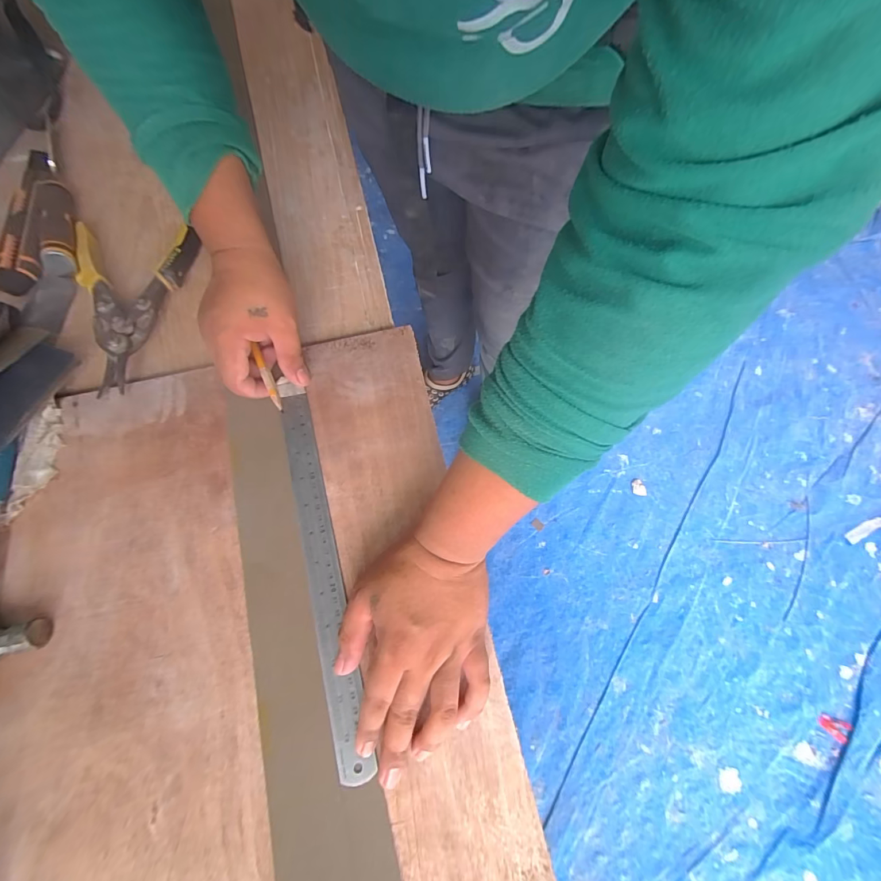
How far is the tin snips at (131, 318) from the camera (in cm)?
42.8
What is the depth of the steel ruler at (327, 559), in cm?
34.2
